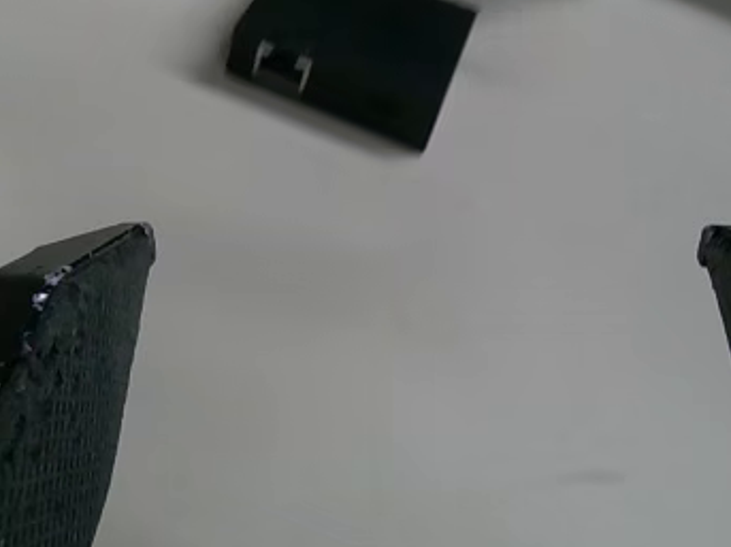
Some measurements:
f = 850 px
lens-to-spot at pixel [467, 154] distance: 22.2 cm.
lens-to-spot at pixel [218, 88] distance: 21.4 cm.
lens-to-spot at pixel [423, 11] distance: 22.2 cm.
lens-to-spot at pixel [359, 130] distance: 21.7 cm.
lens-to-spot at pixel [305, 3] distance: 21.4 cm.
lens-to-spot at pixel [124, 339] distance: 9.3 cm.
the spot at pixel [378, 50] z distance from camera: 21.1 cm.
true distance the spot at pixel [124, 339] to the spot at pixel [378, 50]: 13.8 cm.
